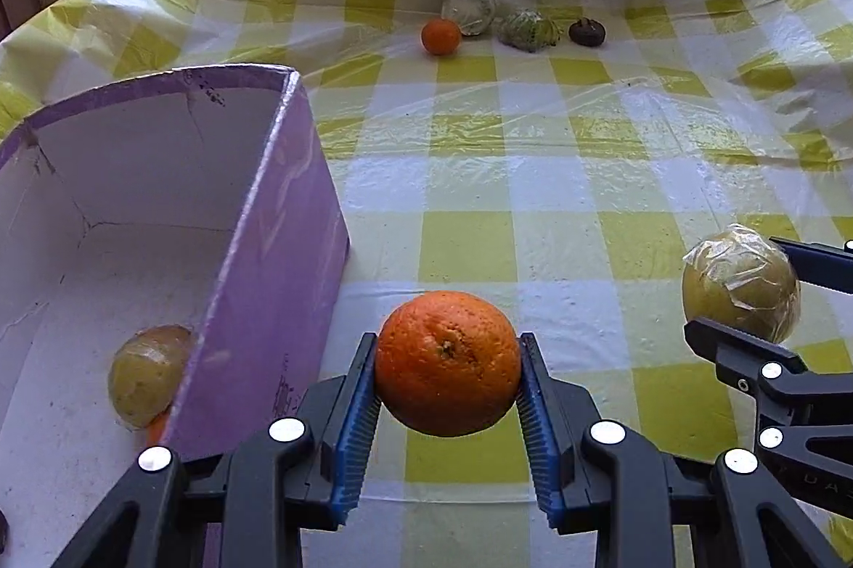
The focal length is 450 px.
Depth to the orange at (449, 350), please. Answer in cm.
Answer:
9.5cm from the camera.
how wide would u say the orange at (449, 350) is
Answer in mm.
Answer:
33mm, roughly.
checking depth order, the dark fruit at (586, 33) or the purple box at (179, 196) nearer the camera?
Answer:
Should be the purple box.
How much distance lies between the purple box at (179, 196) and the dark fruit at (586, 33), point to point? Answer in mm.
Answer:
Estimated: 431mm.
